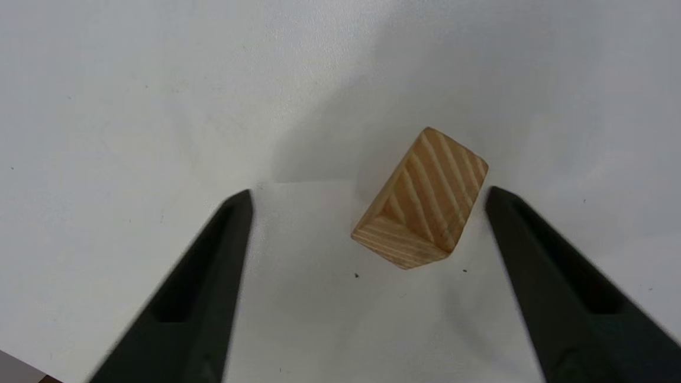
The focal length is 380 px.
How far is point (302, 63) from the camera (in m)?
0.119
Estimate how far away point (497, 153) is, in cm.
12.1
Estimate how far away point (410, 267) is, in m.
0.137
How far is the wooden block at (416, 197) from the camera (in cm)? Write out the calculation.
Real size ≈ 2.7 cm
Opposite edges: (388, 179), (464, 228)
Size in pixels = sqrt((464 - 388)^2 + (228 - 179)^2) = 90 px
Distance from the camera = focal length * real size / size in pixels = 380 * 2.7 / 90 = 11.4 cm
